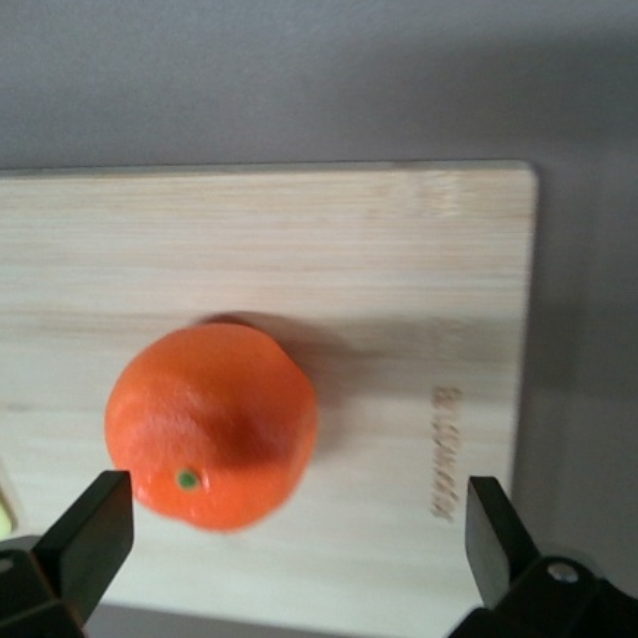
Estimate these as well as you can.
(1) Compute the depth of the board in camera coordinates. (Unit: metres) Round it.
Solution: About 0.21 meters
(2) Find the true width of the orange. (Unit: metres) Round it.
Solution: About 0.07 meters
(3) What's the depth to the orange in metres? Round it.
Solution: About 0.18 meters
